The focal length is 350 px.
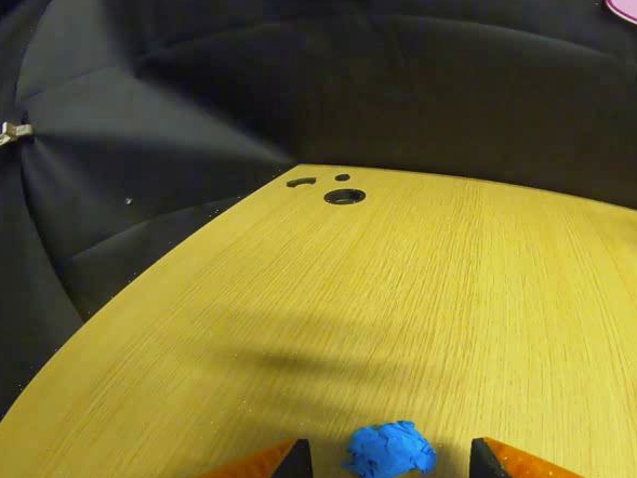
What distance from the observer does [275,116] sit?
1.624 ft

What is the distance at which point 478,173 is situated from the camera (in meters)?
0.441

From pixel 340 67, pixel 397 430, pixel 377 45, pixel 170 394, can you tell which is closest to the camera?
pixel 397 430

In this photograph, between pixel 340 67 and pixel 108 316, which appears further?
pixel 340 67

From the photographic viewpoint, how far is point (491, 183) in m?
0.461

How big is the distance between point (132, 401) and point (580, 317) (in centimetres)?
33.5

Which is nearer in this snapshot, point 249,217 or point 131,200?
point 249,217

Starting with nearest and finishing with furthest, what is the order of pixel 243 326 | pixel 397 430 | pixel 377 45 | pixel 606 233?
pixel 397 430
pixel 243 326
pixel 606 233
pixel 377 45

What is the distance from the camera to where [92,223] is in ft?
1.676

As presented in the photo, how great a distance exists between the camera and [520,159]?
0.399 m

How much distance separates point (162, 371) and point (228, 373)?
2.01 inches

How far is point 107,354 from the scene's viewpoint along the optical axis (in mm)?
222

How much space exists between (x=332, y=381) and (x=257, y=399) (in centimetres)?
4.7

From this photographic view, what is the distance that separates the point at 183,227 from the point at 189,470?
19.93 inches

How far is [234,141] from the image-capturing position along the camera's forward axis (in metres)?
0.532

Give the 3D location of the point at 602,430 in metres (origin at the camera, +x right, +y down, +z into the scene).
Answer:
(0.159, 0.120, 0.117)

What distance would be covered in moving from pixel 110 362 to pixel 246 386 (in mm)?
118

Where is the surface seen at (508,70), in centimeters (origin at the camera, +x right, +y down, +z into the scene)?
(20.9, -24.4, 32.7)

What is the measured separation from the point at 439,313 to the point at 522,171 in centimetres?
31.1

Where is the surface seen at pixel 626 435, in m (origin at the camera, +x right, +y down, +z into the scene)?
(0.175, 0.124, 0.107)

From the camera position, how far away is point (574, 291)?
23.3 centimetres

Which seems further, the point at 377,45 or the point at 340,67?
the point at 340,67

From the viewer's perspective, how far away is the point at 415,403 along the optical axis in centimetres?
16.5
